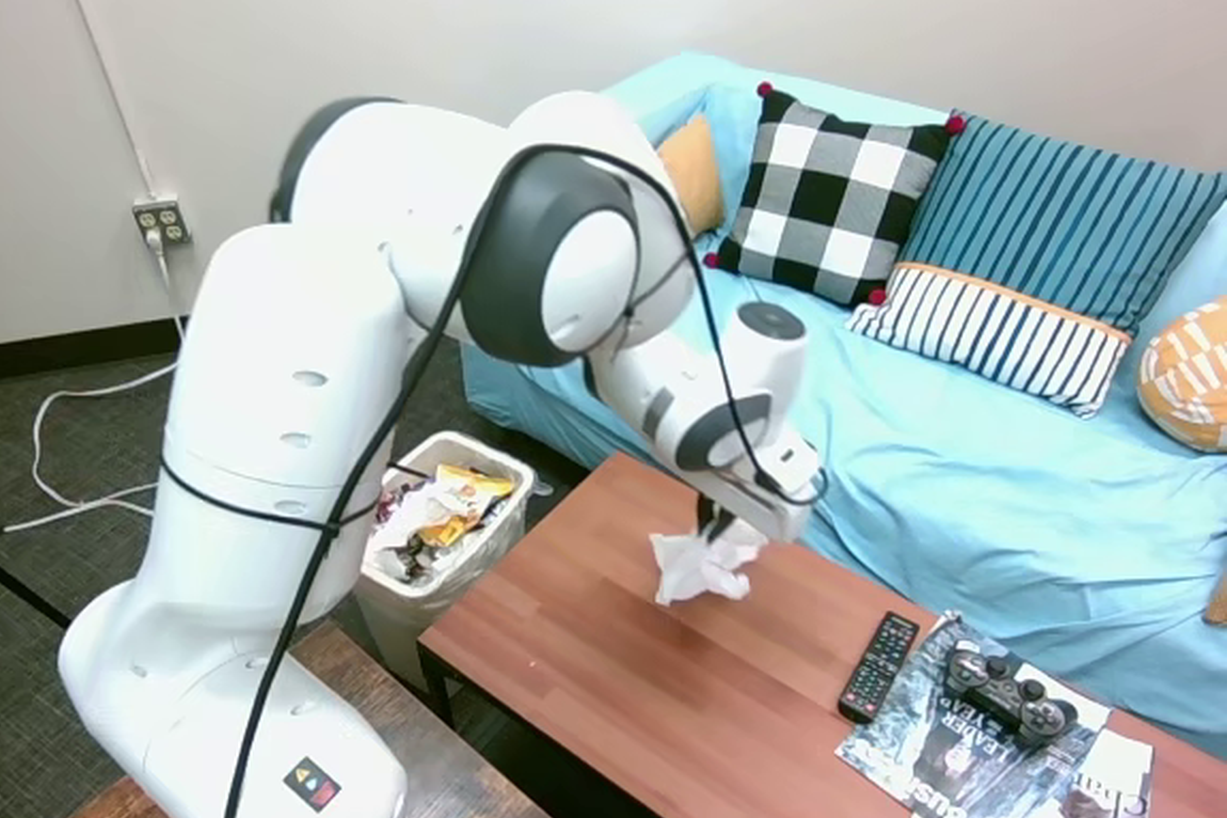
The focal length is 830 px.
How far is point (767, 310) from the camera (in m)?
0.785
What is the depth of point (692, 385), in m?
0.761
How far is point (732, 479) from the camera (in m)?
0.923
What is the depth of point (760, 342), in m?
0.760
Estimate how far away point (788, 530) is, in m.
0.892
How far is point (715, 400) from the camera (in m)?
0.751
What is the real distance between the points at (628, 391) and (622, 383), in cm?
1.1
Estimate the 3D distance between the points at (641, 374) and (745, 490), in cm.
21.3
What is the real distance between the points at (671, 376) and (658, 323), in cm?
20.1
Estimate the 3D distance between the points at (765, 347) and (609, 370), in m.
0.146
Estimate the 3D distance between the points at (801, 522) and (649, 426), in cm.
22.9
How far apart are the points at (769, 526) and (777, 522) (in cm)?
1.6
